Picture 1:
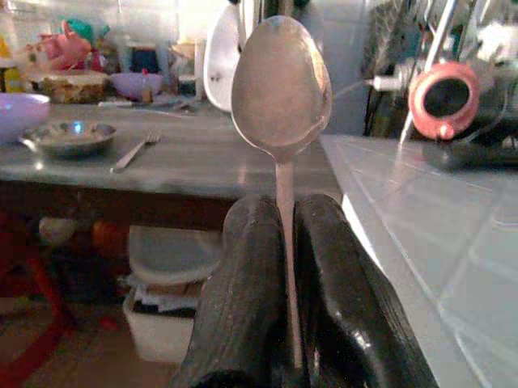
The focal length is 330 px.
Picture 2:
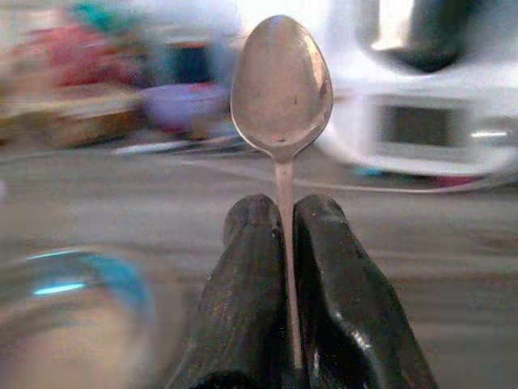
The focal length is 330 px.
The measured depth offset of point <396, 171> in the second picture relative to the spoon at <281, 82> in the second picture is 25.9 centimetres.
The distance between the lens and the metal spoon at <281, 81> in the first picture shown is 12.4 centimetres.
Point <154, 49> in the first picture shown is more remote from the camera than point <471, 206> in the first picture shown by 55.3 centimetres.
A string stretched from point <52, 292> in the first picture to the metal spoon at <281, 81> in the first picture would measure 101.4 centimetres.
